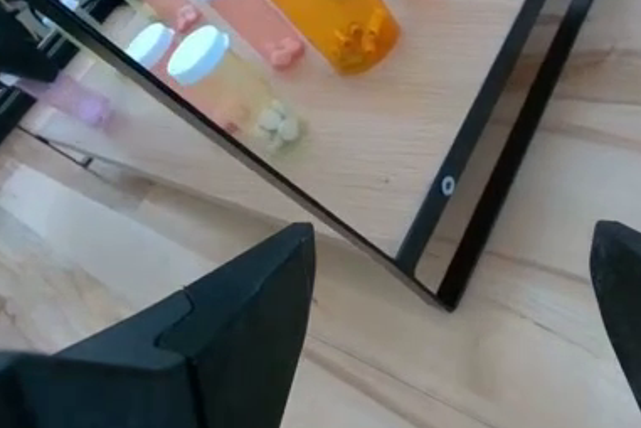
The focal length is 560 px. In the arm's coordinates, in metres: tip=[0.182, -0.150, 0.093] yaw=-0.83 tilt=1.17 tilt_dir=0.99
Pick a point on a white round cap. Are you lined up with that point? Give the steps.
White round cap: pixel (202, 49)
Spot straight below the gripper: (598, 400)
Error right in the image ≈ -0.084 m
Error up in the image ≈ 0.100 m
Image right, in the arm's axes = (cos(yaw), sin(yaw)) = (cos(-0.83), sin(-0.83)) = (0.675, -0.738)
Image up, in the arm's axes = (-sin(yaw), cos(yaw)) = (0.738, 0.675)
Move = error right * image right + error up * image up = -0.084 * (0.675, -0.738) + 0.100 * (0.738, 0.675) = (0.017, 0.129) m
Goal = tip + move = (0.182, -0.150) + (0.017, 0.129) = (0.199, -0.021) m
Length of the move = sqrt(0.017^2 + 0.129^2) = 0.130 m
Lined up (within 0.02 m)? 0.130 >= 0.02, so no
